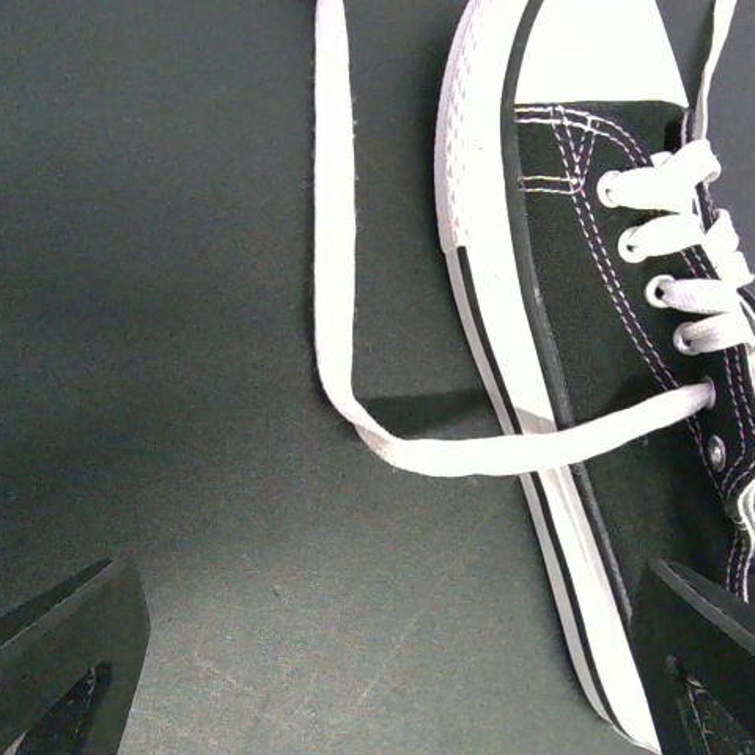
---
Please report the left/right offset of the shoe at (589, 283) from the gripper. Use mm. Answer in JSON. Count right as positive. {"right_mm": 54}
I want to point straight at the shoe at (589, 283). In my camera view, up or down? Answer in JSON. {"value": "up"}
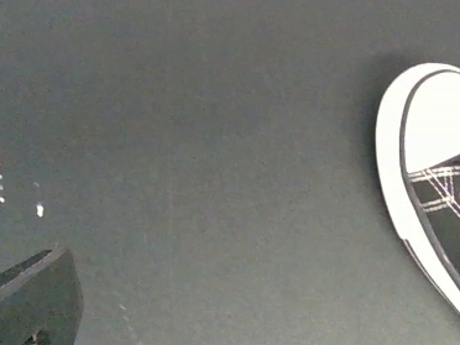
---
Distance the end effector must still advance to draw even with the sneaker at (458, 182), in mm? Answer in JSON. {"value_mm": 154}
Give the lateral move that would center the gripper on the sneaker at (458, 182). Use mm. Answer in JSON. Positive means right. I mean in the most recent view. {"right_mm": 89}
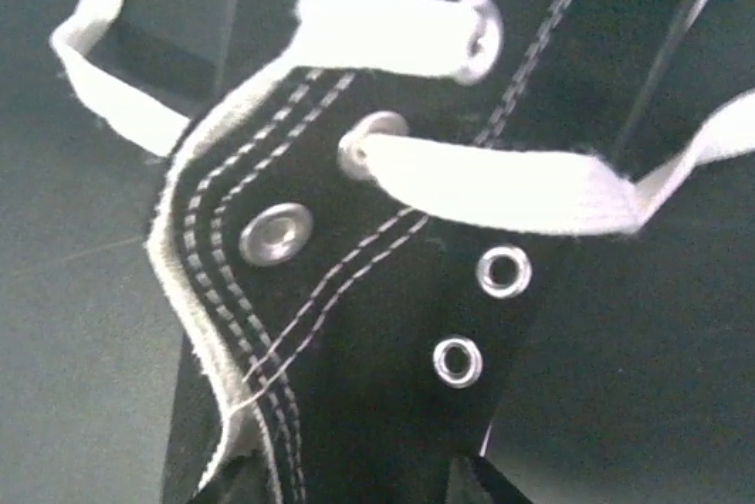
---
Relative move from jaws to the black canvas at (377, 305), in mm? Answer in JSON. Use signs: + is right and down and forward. {"right_mm": 2, "down_mm": -34, "forward_mm": 1}
